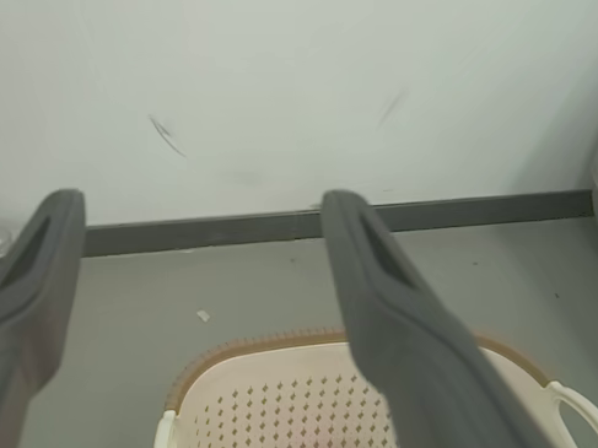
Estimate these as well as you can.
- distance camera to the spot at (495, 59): 26.6 in
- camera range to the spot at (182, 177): 27.7 in
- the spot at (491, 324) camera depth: 28.4 in
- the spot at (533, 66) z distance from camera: 27.1 in
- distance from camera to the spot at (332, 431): 21.9 in
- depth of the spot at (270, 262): 30.0 in
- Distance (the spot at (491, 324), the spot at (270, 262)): 10.0 in
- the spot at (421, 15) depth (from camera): 24.3 in
